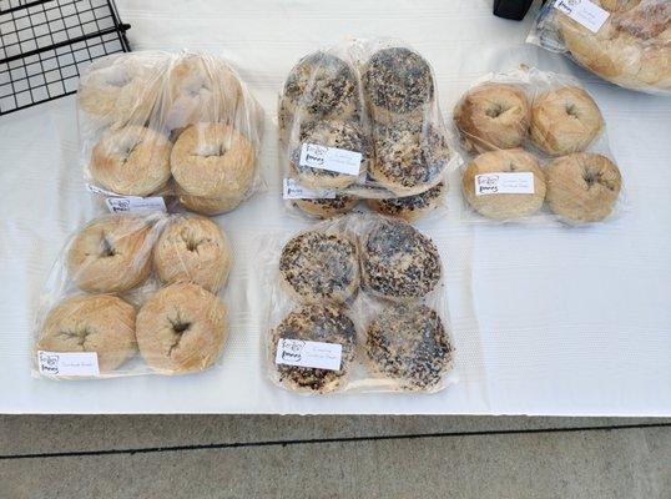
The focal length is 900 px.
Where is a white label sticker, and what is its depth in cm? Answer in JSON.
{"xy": [309, 354], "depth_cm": 97.9}
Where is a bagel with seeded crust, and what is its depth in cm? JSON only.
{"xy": [314, 332], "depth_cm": 98.5}
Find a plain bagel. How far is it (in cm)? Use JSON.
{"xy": [91, 329], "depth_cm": 97.9}
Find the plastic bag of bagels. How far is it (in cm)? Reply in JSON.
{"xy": [135, 300], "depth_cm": 103.0}
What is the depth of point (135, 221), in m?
1.040
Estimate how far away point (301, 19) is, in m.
1.261
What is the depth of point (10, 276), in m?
1.075
